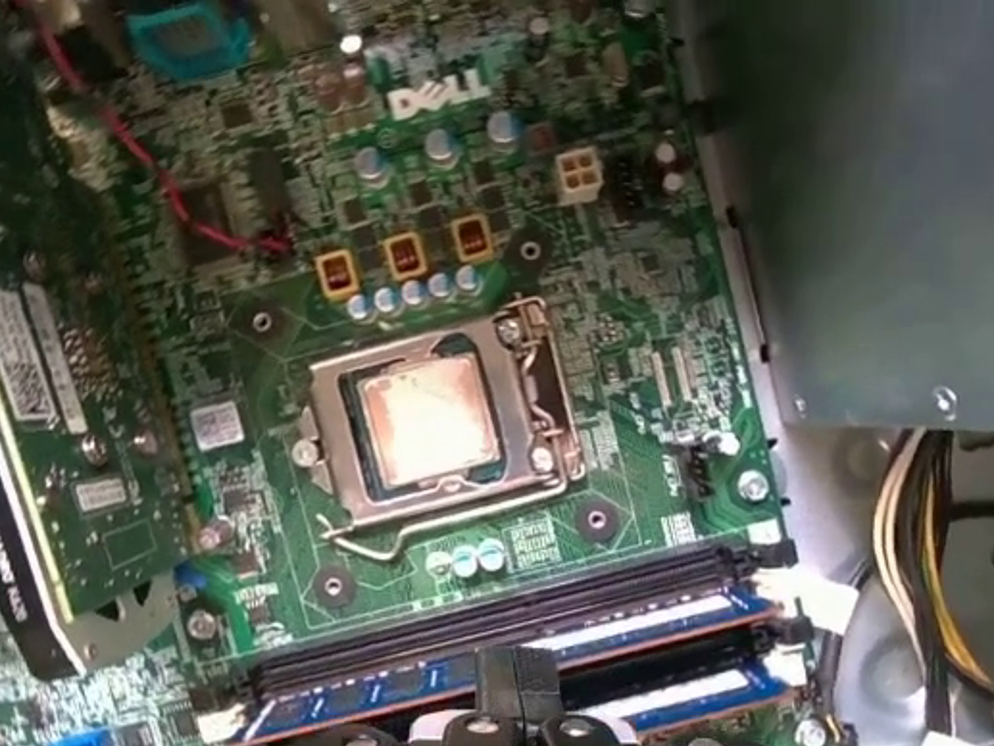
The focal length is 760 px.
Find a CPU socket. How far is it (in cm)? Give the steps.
Location: (441, 427)
Edges: (309, 473), (565, 396)
Size in the image = sqrt((565 - 309)^2 + (473 - 396)^2) = 267 px
Physical size: about 7.3 cm
Depth = focal length * physical size / size in the image = 760 * 7.3 / 267 = 20.8 cm
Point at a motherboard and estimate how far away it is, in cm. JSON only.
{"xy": [347, 308], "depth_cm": 20.4}
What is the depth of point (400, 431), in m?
0.20
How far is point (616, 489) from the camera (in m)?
0.21
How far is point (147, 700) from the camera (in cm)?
21.6
